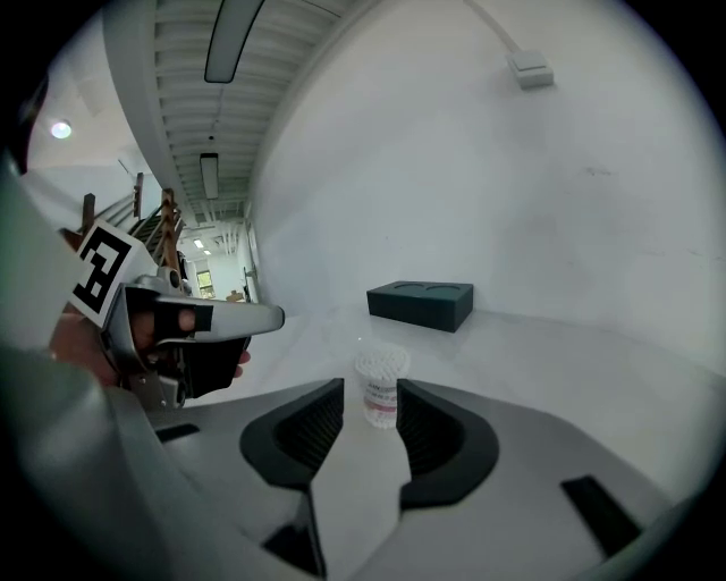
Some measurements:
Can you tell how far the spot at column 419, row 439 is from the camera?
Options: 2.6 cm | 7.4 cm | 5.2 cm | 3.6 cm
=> 7.4 cm
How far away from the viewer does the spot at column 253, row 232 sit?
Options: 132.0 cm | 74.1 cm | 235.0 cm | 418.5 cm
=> 235.0 cm
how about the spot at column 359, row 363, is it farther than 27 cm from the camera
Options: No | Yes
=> No
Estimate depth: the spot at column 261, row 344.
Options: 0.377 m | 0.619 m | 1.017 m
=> 0.377 m
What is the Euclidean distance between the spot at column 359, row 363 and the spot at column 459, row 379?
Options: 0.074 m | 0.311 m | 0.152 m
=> 0.152 m
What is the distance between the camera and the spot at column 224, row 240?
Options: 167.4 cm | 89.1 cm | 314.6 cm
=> 314.6 cm
